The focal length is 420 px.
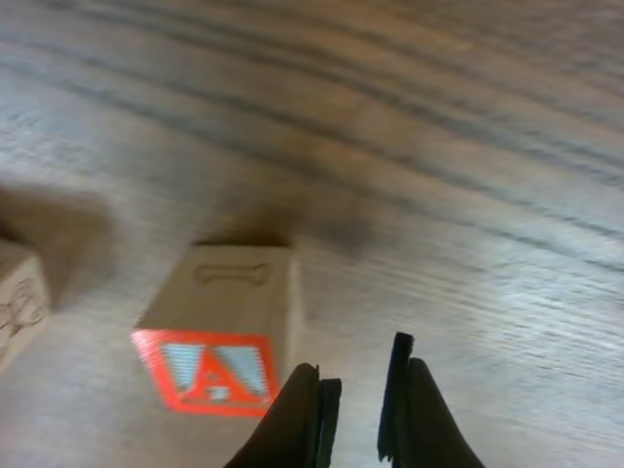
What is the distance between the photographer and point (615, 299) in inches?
4.14

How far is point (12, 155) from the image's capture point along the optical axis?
0.106 meters

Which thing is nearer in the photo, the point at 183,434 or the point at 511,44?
the point at 511,44

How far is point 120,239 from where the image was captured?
0.117m

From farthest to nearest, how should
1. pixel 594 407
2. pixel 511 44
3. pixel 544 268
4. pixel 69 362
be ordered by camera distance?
pixel 69 362 → pixel 594 407 → pixel 544 268 → pixel 511 44

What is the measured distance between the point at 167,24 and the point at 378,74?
0.042 metres

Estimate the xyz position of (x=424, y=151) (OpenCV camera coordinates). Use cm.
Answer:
(2.4, -1.8, 9.0)

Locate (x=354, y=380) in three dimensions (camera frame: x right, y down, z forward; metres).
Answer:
(0.008, 0.028, 0.080)

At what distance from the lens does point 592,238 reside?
0.096 metres

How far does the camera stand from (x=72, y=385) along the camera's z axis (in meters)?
0.162

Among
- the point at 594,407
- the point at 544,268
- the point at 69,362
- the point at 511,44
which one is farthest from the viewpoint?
the point at 69,362

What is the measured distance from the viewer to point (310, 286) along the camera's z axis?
11.7 centimetres

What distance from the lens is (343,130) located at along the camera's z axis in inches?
3.55

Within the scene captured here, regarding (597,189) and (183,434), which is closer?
(597,189)

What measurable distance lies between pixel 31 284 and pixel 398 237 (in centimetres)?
10.5

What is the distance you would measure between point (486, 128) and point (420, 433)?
0.060 m

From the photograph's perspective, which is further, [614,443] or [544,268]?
[614,443]

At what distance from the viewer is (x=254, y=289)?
100 millimetres

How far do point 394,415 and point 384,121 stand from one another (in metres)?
0.057

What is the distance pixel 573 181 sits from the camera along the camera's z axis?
0.089m

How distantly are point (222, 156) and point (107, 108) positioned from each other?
0.088ft

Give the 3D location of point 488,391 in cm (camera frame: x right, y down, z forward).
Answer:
(5.7, 5.1, 13.3)

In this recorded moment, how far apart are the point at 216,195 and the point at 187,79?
0.028m
